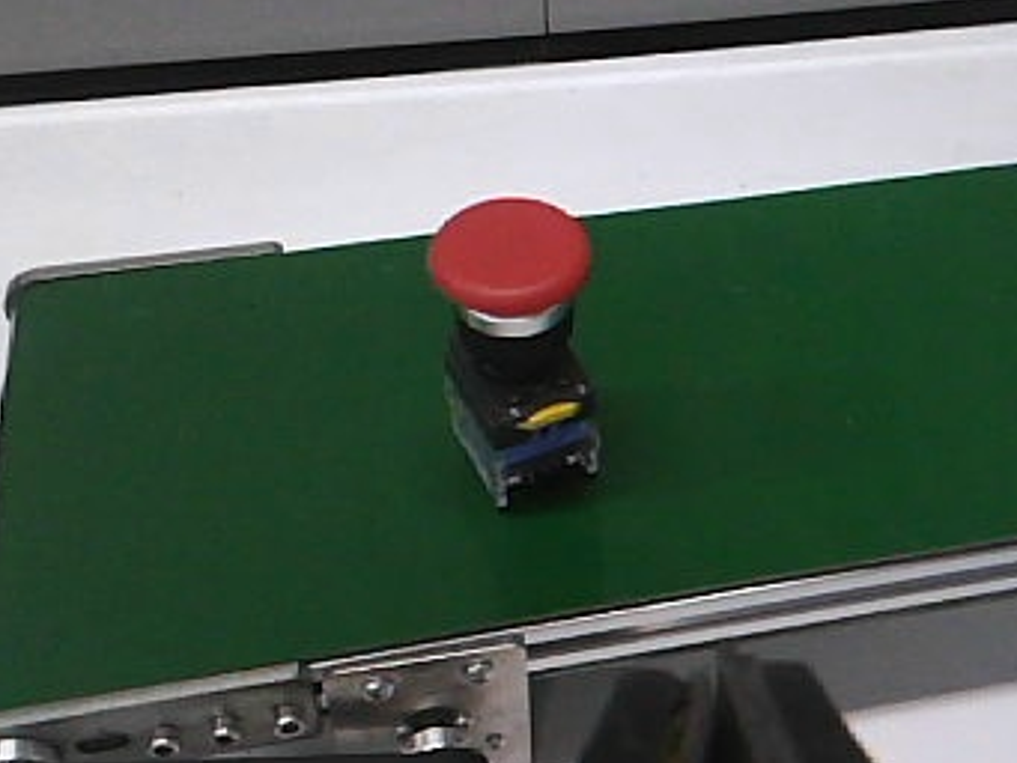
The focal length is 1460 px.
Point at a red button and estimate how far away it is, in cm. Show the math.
Pixel: (514, 254)
Endpoints: (430, 257), (589, 257)
Span in the image = 589 − 430 = 159 px
Physical span ≈ 3.6 cm
Distance from the camera = focal length × physical span / span in the image = 1460 × 3.6 / 159 = 33.1 cm
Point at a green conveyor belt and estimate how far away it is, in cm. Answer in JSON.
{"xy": [872, 374], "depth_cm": 42.4}
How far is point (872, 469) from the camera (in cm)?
39.9
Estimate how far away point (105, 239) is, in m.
0.548
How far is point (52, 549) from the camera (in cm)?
37.2
